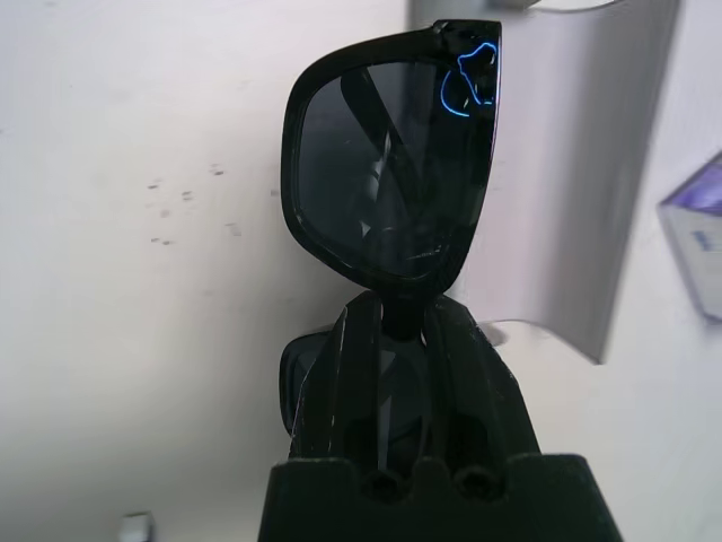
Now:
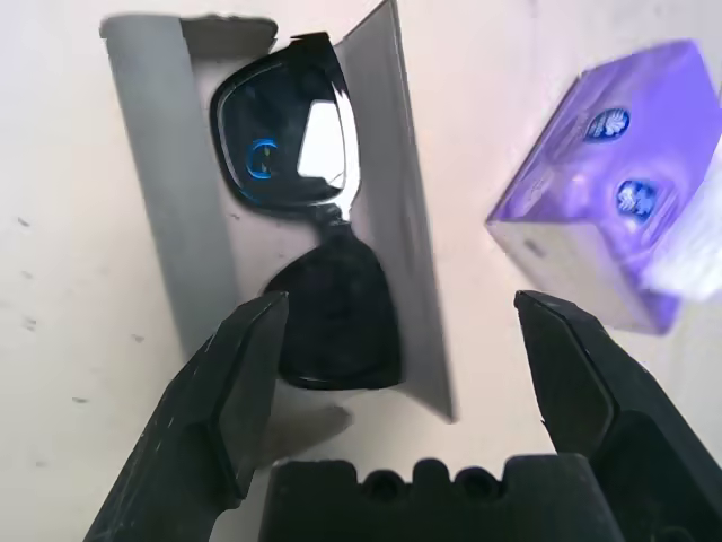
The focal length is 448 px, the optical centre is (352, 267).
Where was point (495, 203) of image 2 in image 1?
[676, 188]
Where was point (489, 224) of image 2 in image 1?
[662, 207]
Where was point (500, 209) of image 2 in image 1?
[681, 194]
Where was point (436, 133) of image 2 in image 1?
hidden
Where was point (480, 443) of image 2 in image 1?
[581, 395]
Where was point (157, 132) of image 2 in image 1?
hidden
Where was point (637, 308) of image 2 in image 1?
out of view
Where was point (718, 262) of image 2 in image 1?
out of view
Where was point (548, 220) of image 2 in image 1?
out of view
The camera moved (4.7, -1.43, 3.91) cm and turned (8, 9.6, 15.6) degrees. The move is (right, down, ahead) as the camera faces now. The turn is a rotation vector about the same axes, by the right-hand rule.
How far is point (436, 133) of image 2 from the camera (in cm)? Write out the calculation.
Same point in image 1: hidden, so can't triangulate
Depth by eye ≈ 22.0 cm
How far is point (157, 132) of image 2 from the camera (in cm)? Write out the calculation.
Same point in image 1: hidden, so can't triangulate
Depth by eye ≈ 14.0 cm
